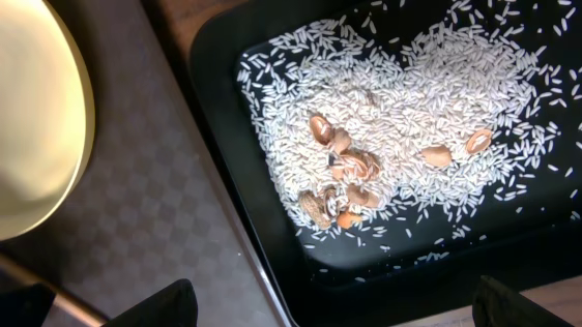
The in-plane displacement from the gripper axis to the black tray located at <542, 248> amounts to 13 cm to the right and 5 cm down.
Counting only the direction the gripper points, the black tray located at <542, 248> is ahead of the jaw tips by 10 cm.
